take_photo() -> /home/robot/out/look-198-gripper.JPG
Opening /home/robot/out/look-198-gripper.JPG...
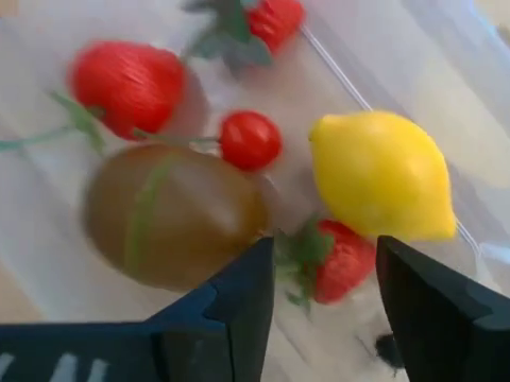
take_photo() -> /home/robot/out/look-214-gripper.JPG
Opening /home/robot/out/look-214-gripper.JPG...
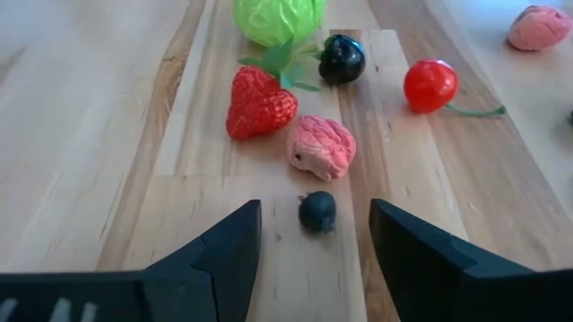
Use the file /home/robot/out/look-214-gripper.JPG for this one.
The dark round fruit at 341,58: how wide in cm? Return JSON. {"value_cm": 2.3}
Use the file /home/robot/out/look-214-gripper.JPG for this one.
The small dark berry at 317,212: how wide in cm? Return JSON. {"value_cm": 1.4}
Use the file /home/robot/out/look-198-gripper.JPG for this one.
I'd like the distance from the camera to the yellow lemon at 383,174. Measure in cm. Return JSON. {"value_cm": 11.0}
